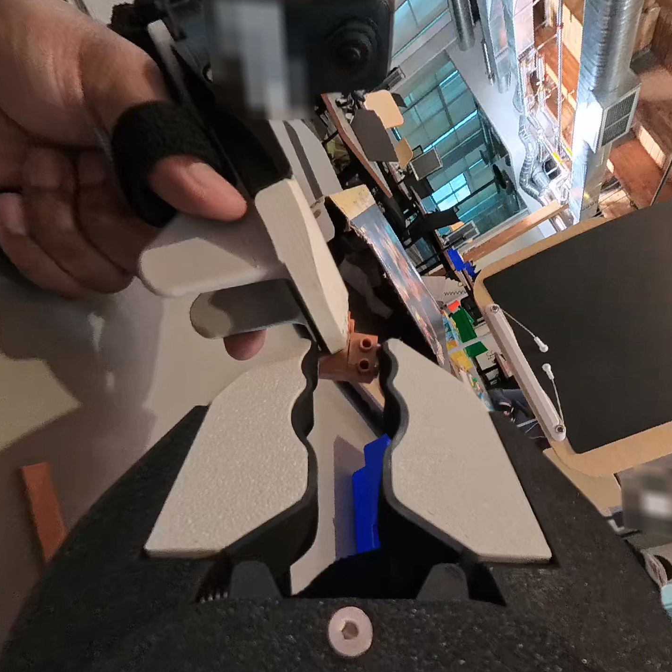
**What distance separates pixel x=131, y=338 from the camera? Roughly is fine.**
0.21 metres

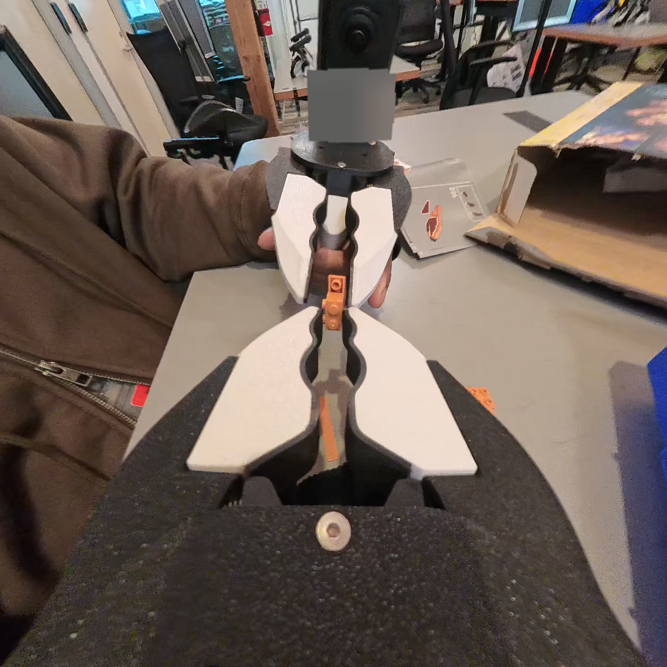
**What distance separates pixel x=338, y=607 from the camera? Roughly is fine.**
0.04 metres

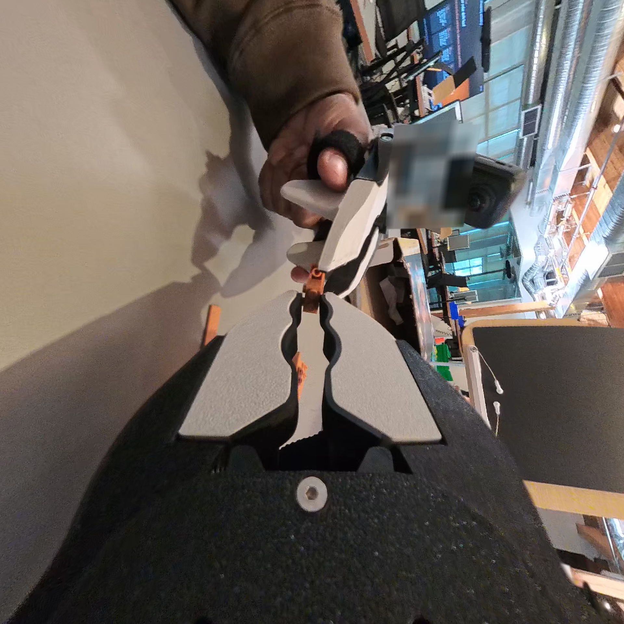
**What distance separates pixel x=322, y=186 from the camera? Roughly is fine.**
0.16 metres

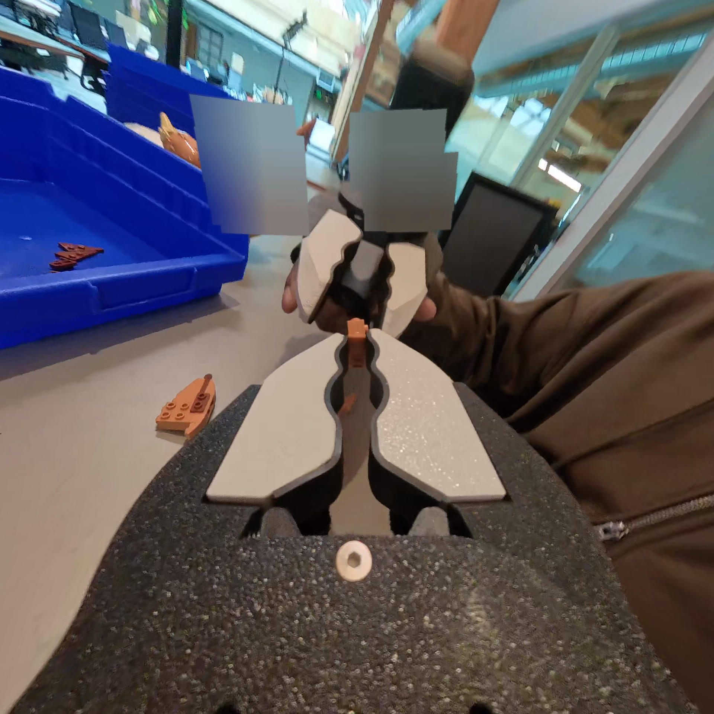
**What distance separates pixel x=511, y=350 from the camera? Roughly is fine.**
0.40 metres

